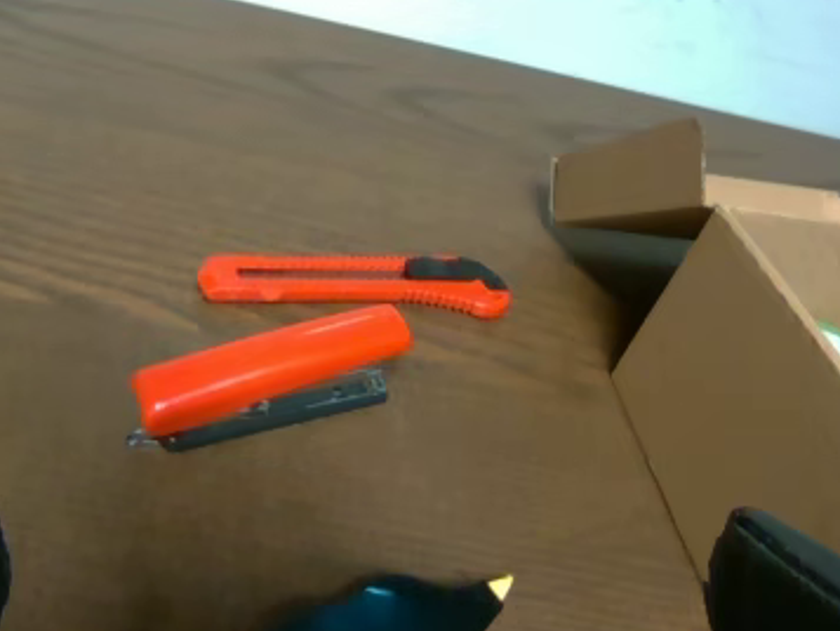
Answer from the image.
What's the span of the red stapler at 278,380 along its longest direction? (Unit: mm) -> around 99 millimeters
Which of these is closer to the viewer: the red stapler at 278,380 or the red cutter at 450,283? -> the red stapler
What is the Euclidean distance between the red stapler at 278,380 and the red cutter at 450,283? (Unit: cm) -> around 12 centimeters
